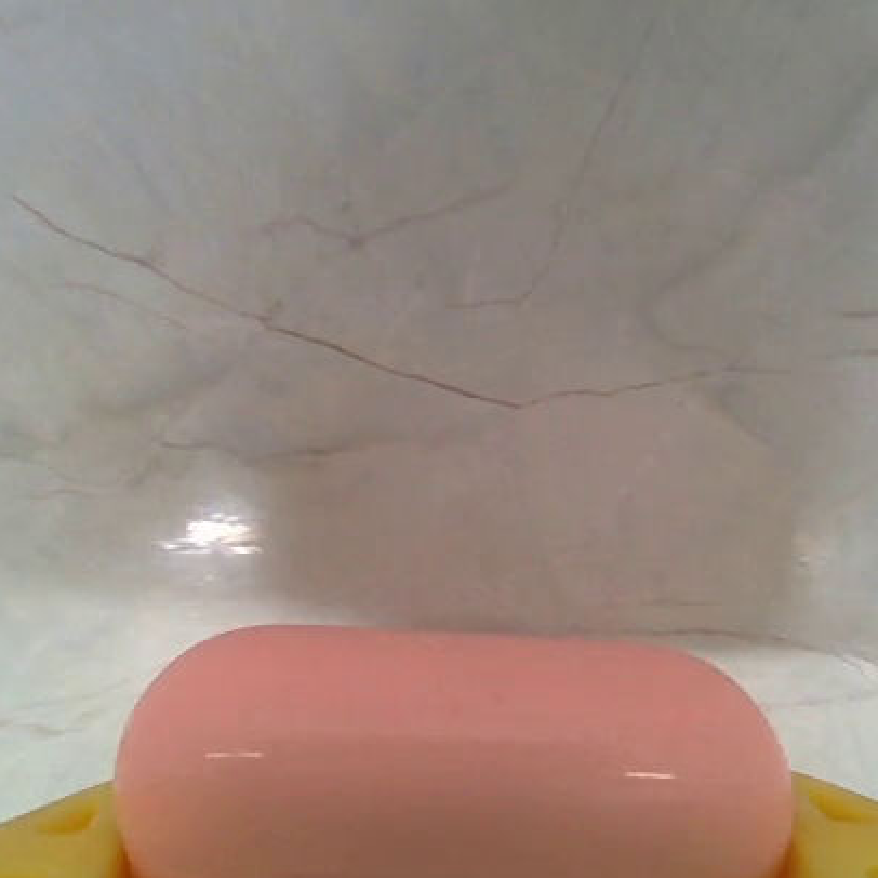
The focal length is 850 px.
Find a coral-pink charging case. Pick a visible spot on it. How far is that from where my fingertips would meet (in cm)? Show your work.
Where the fingertips would meet: at (449, 825), depth ≈ 9.3 cm
Coral-pink charging case: at (381, 825), depth ≈ 7.0 cm
Forward = object depth - fingertip depth = 7.0 - 9.3 = -2.3 cm
Right of the fingertips ≈ -0.6 cm
Down from the fingertips ≈ -0.9 cm
Straight-line distance = √(forward² + right² + down²) = √((-2.3)² + (-0.6)² + (-0.9)²) = 2.5 cm
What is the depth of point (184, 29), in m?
0.085
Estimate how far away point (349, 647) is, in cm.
7.8
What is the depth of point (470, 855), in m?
0.070
